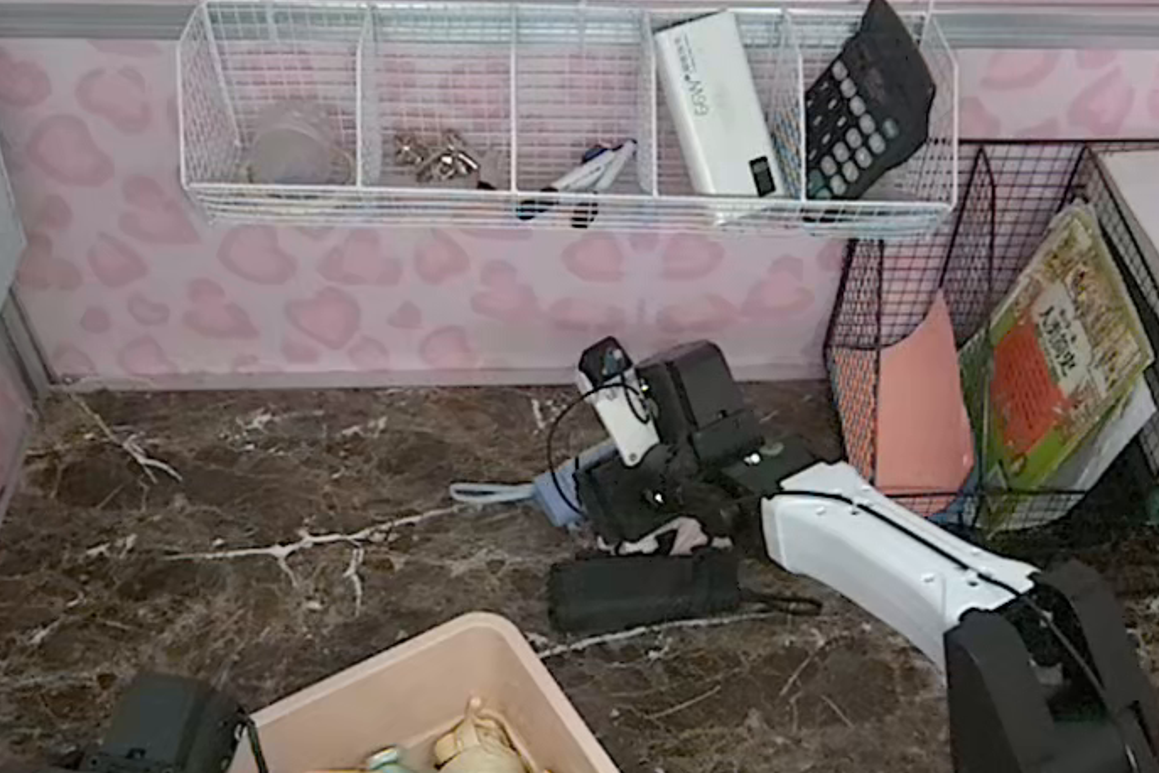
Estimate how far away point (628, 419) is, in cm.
94.3
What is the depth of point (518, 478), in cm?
115.0
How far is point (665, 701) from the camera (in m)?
1.00
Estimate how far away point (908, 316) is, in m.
1.22
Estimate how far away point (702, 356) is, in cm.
84.9
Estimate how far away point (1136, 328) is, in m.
0.96
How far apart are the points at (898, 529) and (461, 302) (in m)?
0.60
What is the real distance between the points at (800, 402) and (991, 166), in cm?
27.7
